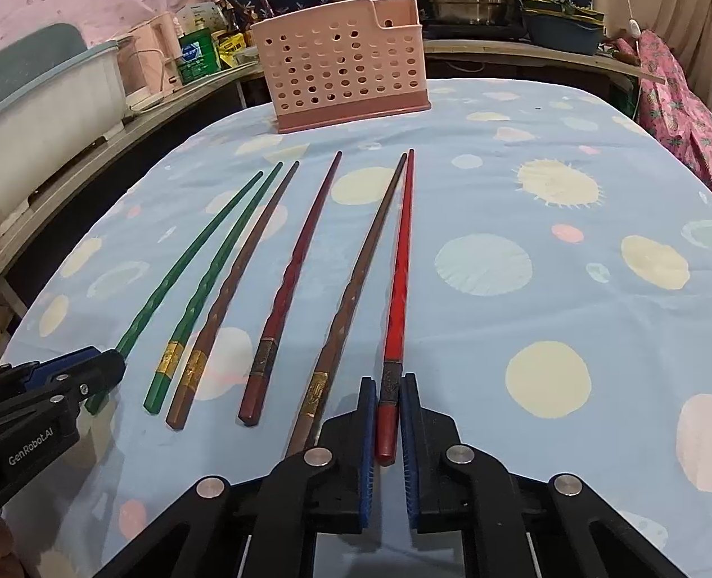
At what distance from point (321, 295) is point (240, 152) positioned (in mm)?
276

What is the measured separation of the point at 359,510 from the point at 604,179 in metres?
0.268

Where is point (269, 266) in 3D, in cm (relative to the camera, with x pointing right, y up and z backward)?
(-5.0, 1.3, -19.9)

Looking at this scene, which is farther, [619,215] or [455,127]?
[455,127]

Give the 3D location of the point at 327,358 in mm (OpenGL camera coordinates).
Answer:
(-12, -29, -144)

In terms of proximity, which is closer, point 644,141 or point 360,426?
point 360,426

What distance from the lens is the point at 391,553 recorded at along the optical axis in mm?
86

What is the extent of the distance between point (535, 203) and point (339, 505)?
203 mm

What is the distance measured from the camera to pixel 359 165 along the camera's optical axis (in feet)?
0.886

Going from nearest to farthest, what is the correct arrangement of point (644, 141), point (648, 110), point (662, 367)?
1. point (662, 367)
2. point (644, 141)
3. point (648, 110)

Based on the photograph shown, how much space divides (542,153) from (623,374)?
8.12 inches

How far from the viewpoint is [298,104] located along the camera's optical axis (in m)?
0.367

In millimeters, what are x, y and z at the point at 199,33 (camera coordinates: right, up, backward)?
(-469, 732, -724)

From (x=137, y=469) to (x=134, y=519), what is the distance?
0.025 metres

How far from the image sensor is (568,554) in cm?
4.2

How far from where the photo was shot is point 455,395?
12.2 cm

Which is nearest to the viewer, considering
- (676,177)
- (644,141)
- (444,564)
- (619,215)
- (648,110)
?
(444,564)

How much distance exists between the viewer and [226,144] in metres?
0.408

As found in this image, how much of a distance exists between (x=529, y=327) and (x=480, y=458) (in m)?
0.080

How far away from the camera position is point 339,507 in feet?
0.210

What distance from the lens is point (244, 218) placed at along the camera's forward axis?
24.3cm

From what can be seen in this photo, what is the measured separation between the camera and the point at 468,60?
695mm
